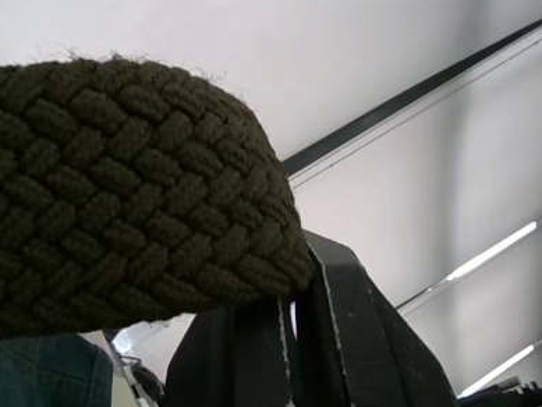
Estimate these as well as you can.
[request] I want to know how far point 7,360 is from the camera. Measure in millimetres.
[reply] 369mm.
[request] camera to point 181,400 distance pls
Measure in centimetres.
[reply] 6.4cm.
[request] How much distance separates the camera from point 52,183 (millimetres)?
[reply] 65mm.
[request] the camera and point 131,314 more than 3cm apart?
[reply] Yep.
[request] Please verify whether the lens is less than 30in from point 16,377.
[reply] Yep.
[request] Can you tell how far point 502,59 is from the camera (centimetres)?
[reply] 143.9cm.
